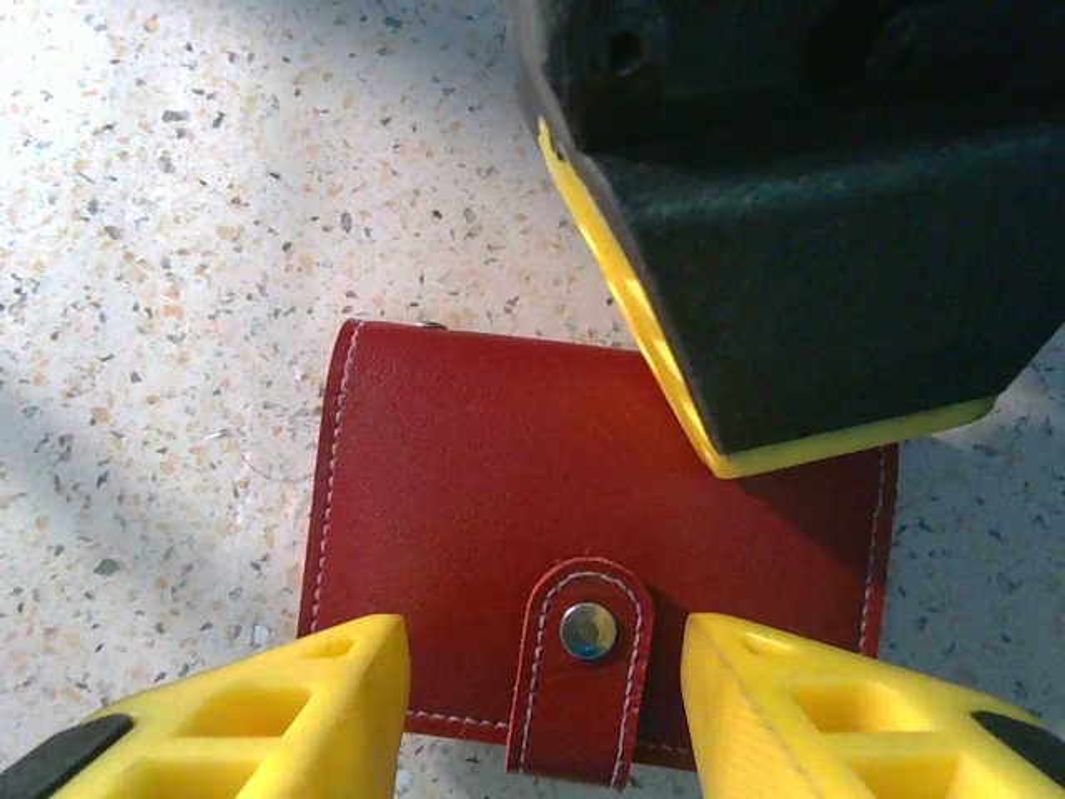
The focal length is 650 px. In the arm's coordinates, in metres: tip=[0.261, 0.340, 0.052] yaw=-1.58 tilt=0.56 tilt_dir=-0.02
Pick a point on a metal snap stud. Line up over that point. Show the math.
Metal snap stud: pixel (589, 628)
Where the gripper would land: (543, 620)
Gap right in the picture: about 0.008 m
Gap up in the picture: about -0.001 m
Picture right, in the arm's axes = (cos(yaw), sin(yaw)) = (cos(-1.58), sin(-1.58)) = (-0.009, -1.000)
Picture up, in the arm's axes = (-sin(yaw), cos(yaw)) = (1.000, -0.009)
Move = gap right * picture right + gap up * picture up = 0.008 * (-0.009, -1.000) + (-0.001) * (1.000, -0.009) = (-0.001, -0.008) m
New position = tip + move = (0.261, 0.340) + (-0.001, -0.008) = (0.260, 0.332) m
Distance to move = sqrt((-0.001)^2 + (-0.008)^2) = 0.008 m
Lined up before the move (within 0.02 m)? 0.008 < 0.02, so yes
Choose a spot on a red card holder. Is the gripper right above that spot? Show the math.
Red card holder: pixel (508, 483)
Where the gripper would land: (543, 620)
Gap right in the picture: about -0.005 m
Gap up in the picture: about 0.023 m
Picture right, in the arm's axes = (cos(yaw), sin(yaw)) = (cos(-1.58), sin(-1.58)) = (-0.009, -1.000)
Picture up, in the arm's axes = (-sin(yaw), cos(yaw)) = (1.000, -0.009)
Move = gap right * picture right + gap up * picture up = -0.005 * (-0.009, -1.000) + 0.023 * (1.000, -0.009) = (0.023, 0.005) m
New position = tip + move = (0.261, 0.340) + (0.023, 0.005) = (0.284, 0.345) m
Distance to move = sqrt(0.023^2 + 0.005^2) = 0.024 m
Lined up (within 0.02 m)? 0.024 >= 0.02, so no
